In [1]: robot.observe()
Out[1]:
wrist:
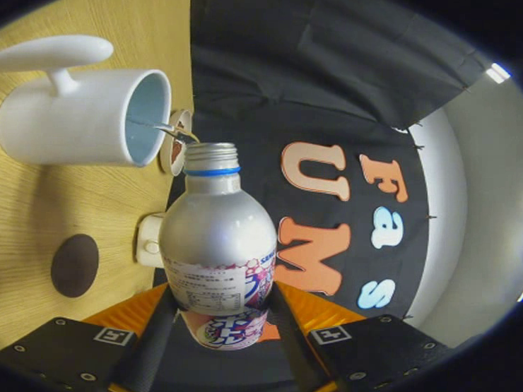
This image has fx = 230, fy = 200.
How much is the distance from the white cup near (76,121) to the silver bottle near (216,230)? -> Approx. 9.9 cm.
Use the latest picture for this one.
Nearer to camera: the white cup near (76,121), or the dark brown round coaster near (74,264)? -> The white cup.
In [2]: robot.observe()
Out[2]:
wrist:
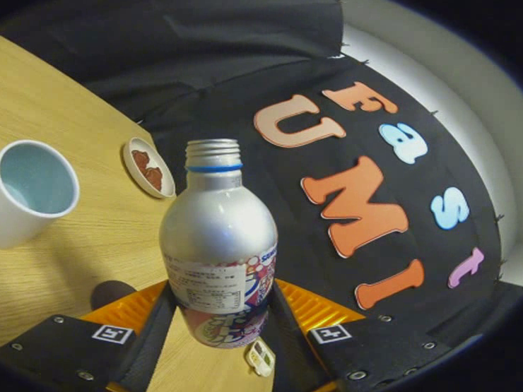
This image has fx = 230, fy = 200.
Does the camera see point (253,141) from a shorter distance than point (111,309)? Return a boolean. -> False
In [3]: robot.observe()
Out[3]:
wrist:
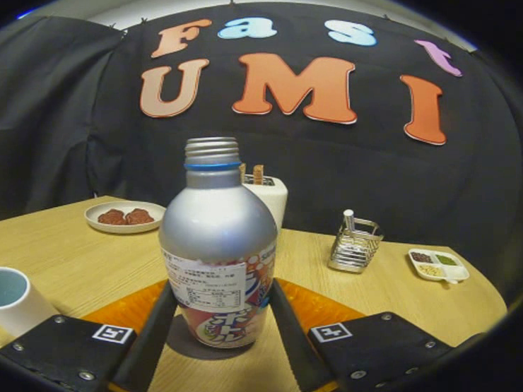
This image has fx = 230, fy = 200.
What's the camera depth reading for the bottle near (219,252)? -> Approx. 9.8 cm.
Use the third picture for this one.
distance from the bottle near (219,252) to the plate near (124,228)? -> Approx. 44.2 cm.
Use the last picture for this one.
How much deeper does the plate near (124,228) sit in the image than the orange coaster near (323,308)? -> Approx. 33.0 cm.
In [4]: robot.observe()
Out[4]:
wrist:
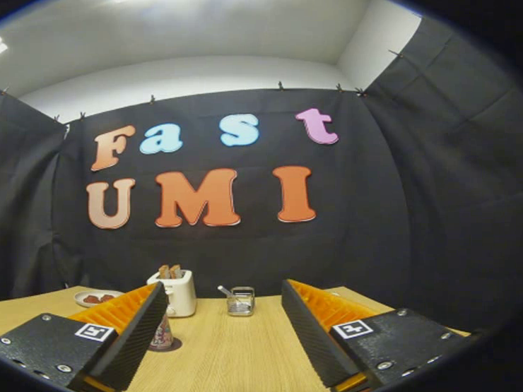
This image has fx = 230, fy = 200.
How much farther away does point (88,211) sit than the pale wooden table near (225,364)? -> Approx. 58.2 cm.
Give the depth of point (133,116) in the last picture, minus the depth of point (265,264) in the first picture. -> 99.7 cm.
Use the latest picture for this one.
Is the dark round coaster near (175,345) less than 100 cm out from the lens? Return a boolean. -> True
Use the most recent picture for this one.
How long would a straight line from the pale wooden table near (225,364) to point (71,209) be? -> Approx. 111.2 cm.
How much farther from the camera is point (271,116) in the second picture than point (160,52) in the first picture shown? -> 56.6 cm.
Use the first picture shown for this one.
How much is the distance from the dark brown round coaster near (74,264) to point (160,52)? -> Approx. 44.0 cm.
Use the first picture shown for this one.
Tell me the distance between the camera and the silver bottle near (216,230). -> Approx. 9.9 cm.
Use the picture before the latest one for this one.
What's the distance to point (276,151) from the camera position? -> Approx. 73.3 cm.
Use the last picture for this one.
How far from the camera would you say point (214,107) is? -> Approx. 115.6 cm.
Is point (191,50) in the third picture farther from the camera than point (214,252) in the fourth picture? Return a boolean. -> False
